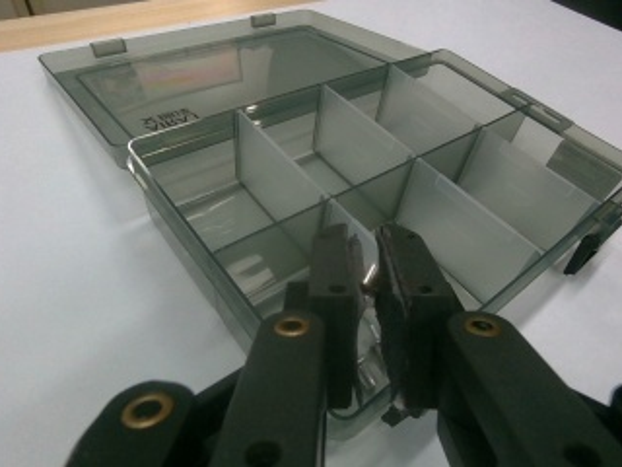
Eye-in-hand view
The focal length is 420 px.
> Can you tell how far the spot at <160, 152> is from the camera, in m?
0.174 meters.
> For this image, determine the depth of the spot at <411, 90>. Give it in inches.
The depth is 8.9 inches.
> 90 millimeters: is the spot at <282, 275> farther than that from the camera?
yes
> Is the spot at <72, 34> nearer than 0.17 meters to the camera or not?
no
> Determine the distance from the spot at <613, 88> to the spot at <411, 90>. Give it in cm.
Roughly 22.9 centimeters.
